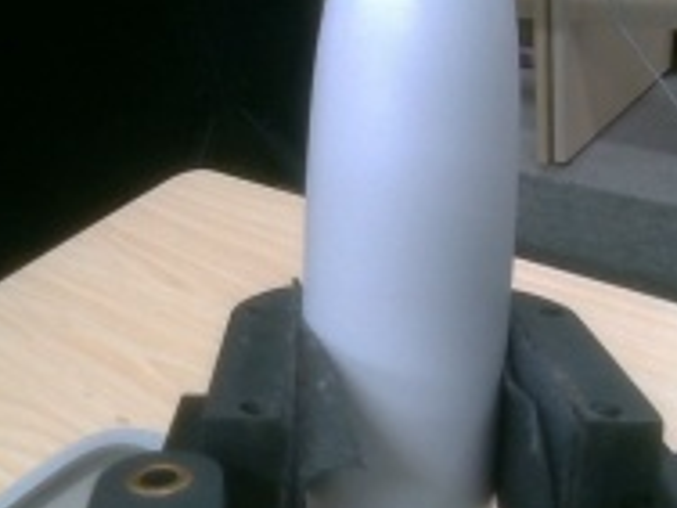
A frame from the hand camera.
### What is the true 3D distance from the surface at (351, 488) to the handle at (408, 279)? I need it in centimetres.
2.6 centimetres.

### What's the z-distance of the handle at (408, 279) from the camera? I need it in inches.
3.5 inches.

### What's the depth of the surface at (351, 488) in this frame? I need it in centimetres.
9.1 centimetres.

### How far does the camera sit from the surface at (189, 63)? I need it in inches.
31.4 inches.

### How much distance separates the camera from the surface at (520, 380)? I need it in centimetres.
9.1 centimetres.

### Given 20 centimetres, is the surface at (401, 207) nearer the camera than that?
Yep.

